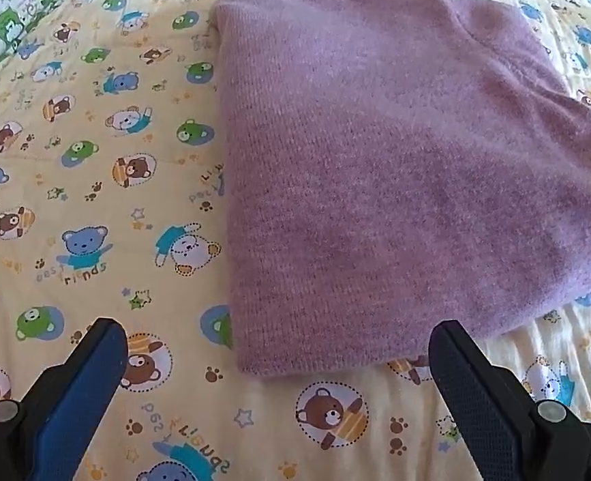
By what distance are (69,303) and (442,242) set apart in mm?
208

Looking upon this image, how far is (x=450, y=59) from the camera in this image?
0.842 feet

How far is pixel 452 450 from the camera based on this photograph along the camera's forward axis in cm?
17.9

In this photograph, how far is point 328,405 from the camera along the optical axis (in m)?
0.194

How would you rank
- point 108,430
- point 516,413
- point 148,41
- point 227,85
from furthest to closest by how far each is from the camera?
1. point 148,41
2. point 227,85
3. point 108,430
4. point 516,413

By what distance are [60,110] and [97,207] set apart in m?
0.135

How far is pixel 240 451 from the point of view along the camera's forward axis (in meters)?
0.180

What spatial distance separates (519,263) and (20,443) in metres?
0.205

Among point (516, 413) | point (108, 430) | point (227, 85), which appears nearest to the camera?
point (516, 413)

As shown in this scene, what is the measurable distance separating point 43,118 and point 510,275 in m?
0.379

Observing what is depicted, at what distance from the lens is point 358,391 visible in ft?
0.651

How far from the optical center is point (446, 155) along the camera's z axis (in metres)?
0.197

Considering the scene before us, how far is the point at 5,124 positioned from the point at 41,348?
0.787 feet

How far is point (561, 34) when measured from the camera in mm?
389

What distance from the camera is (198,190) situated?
27.7 cm

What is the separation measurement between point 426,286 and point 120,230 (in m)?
0.188

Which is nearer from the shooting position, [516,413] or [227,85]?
[516,413]

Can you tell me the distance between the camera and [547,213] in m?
0.186

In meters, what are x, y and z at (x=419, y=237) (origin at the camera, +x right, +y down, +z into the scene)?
(0.059, -0.001, 0.194)

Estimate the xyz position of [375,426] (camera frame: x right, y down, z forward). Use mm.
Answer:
(39, 90, 188)

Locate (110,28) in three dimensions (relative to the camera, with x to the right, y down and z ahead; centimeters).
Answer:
(-20.3, -23.0, 38.7)

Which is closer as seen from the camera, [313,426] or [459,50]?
[313,426]

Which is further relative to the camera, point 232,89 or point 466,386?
point 232,89
